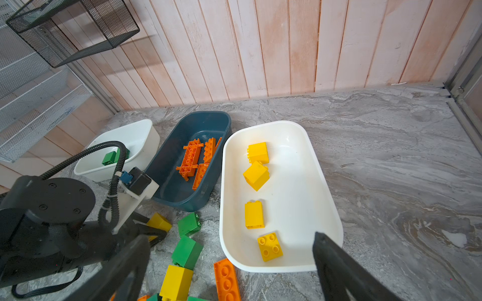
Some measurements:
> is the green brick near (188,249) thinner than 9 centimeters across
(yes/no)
Yes.
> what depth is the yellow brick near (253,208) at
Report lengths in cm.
30.7 centimeters.
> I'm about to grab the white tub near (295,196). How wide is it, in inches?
6.6 inches.
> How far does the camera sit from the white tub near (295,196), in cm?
31.2 centimeters.
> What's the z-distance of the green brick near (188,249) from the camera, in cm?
28.6 centimeters.
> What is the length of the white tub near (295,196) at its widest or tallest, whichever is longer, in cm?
24.6 centimeters.
